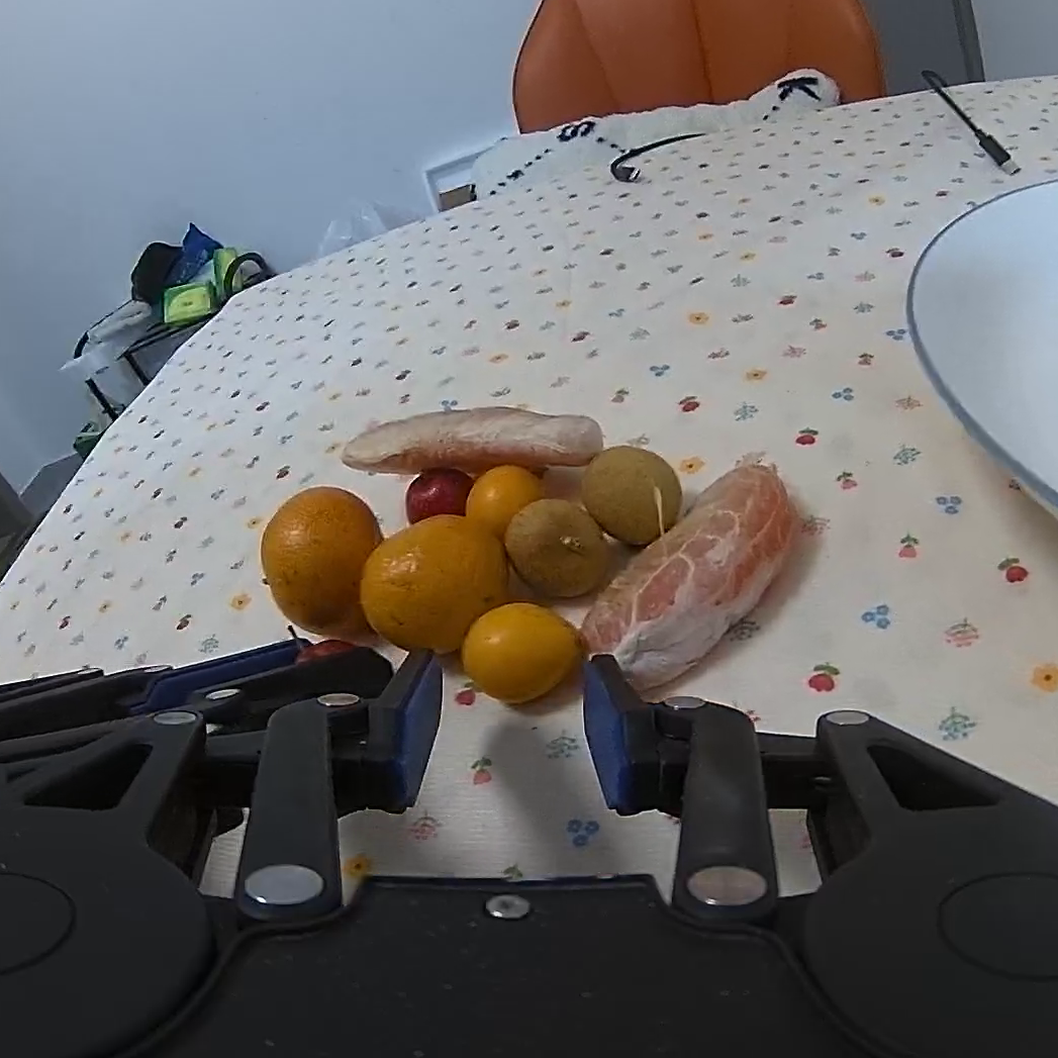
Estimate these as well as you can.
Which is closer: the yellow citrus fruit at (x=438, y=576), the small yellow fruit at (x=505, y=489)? The yellow citrus fruit is in front.
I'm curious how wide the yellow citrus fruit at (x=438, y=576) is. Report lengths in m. roughly 0.039 m
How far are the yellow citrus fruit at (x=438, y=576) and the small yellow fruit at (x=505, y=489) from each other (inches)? About 1.6 in.
